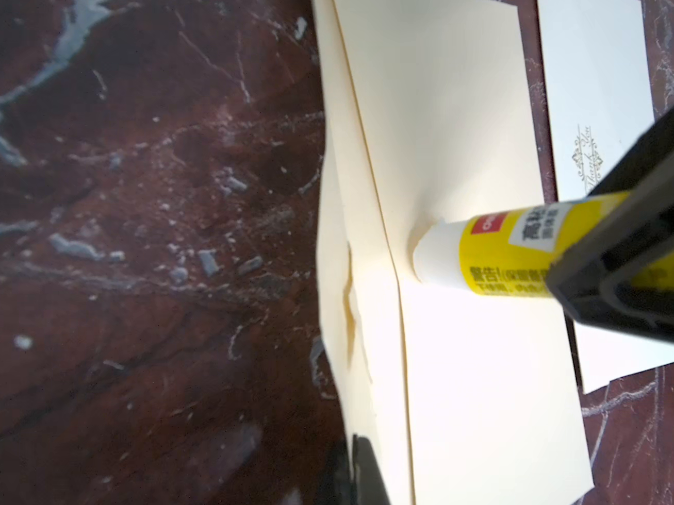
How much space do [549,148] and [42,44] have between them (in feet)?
0.663

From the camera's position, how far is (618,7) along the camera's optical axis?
216mm

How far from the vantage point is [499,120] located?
0.158 m

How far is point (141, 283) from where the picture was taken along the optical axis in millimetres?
95

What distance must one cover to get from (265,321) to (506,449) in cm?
11.3

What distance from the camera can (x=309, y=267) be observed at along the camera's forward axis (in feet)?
0.375

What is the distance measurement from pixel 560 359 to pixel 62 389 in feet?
0.618

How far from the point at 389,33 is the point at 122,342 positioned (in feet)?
0.444

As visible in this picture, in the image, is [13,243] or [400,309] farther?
[400,309]

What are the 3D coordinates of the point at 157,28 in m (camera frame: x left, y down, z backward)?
(0.052, -0.060, -0.102)

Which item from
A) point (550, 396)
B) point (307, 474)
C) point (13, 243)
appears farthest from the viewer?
point (550, 396)

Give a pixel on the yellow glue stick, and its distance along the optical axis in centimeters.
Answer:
(498, 254), 9.8 centimeters

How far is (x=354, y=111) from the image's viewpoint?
0.415 feet

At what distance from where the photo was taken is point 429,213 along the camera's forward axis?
0.136 m

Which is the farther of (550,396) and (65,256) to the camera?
(550,396)

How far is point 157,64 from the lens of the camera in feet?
0.333

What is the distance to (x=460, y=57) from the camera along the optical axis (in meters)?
0.152

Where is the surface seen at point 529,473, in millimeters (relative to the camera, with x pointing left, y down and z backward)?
(-83, 89, -145)
